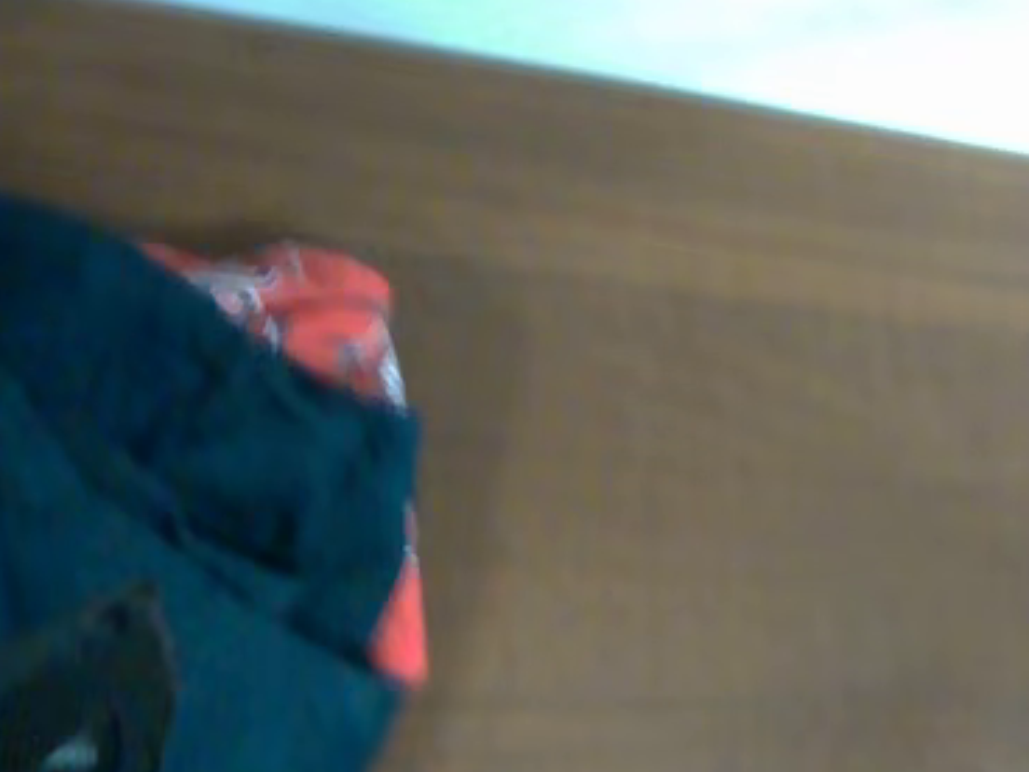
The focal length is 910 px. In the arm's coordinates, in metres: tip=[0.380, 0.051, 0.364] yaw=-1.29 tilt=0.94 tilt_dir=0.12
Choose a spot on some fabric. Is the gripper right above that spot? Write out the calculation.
Fabric: at (18, 440)
Where the gripper would land: (436, 722)
Gap right in the image ~ -0.153 m
Gap up in the image ~ 0.079 m
Image right, in the arm's axes = (cos(yaw), sin(yaw)) = (cos(-1.29), sin(-1.29)) = (0.277, -0.961)
Image up, in the arm's axes = (-sin(yaw), cos(yaw)) = (0.961, 0.277)
Move = gap right * image right + gap up * image up = -0.153 * (0.277, -0.961) + 0.079 * (0.961, 0.277) = (0.034, 0.169) m
Target = tip + move = (0.380, 0.051) + (0.034, 0.169) = (0.414, 0.220) m
Length of the move = sqrt(0.034**2 + 0.169**2) = 0.172 m
Lined up (within 0.02 m)? 0.172 >= 0.02, so no
